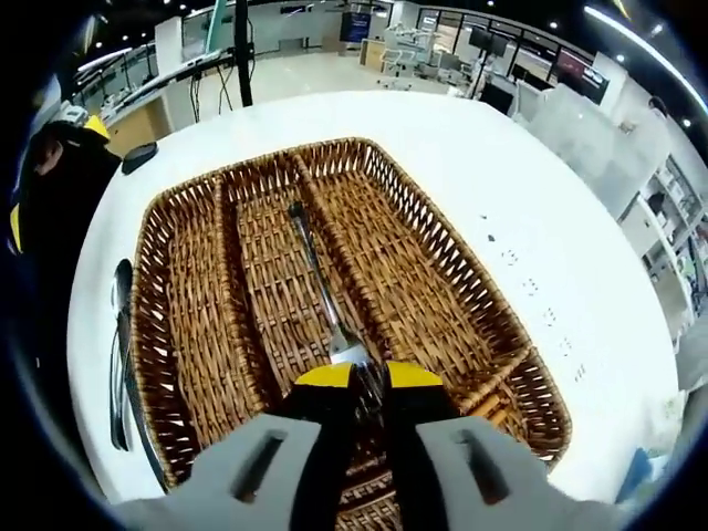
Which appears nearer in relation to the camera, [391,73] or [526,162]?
[526,162]

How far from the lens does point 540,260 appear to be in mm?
236

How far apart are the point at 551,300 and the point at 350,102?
511 mm

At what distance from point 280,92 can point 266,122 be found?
300.7 cm

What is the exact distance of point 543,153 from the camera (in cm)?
48.6

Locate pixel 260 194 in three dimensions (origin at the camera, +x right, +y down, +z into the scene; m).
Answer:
(-0.117, -0.070, 0.233)

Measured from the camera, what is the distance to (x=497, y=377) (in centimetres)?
11.2

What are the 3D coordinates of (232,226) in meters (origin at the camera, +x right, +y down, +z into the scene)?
(-0.133, -0.031, 0.203)

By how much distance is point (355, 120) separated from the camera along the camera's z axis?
371 mm

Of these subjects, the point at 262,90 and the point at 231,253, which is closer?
the point at 231,253

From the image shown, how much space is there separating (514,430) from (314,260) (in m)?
0.230

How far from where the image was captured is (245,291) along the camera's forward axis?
0.170 m

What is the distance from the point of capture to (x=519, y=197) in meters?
0.306

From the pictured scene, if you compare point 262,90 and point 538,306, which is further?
point 262,90

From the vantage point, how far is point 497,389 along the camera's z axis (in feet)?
0.474

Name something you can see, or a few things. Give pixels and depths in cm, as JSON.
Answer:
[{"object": "fork", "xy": [321, 288], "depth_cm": 18.1}, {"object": "white table", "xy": [531, 199], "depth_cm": 31.2}, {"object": "brown wicker basket", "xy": [443, 277], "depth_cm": 19.7}]

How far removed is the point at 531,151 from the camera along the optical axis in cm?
46.0

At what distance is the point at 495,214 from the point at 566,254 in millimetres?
143
